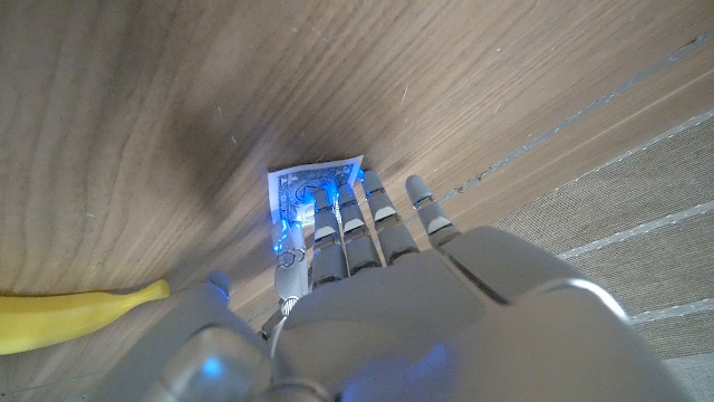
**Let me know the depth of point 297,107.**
Roughly 104 mm

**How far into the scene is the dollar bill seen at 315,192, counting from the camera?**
Roughly 145 mm

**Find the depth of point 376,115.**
Roughly 121 mm

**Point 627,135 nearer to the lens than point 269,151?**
No

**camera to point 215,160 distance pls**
Roughly 112 mm

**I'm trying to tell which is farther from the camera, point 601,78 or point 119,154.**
Point 601,78

